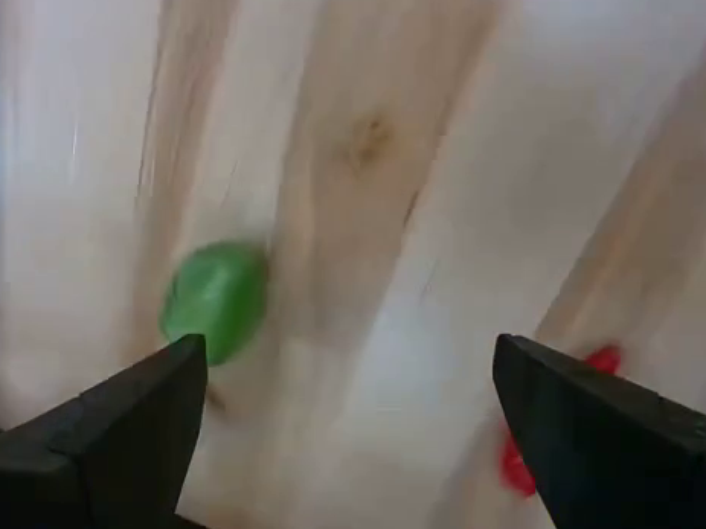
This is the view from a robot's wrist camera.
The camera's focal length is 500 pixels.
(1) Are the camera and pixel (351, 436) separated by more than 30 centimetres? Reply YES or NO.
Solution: NO
